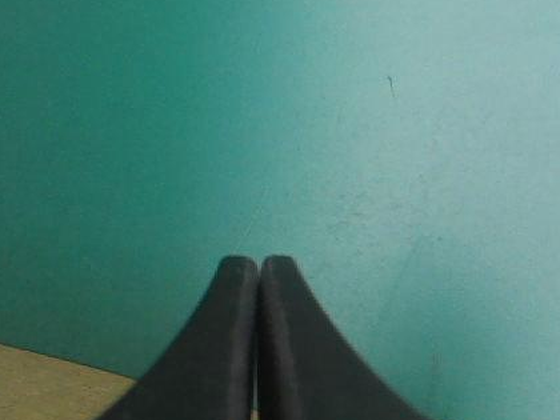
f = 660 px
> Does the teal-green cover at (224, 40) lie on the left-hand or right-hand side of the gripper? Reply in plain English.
The teal-green cover at (224, 40) lies to the gripper's left.
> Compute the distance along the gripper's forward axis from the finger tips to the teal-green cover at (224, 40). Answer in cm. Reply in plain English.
The approach depth from the fingertips to the teal-green cover at (224, 40) is about 28.6 centimetres.
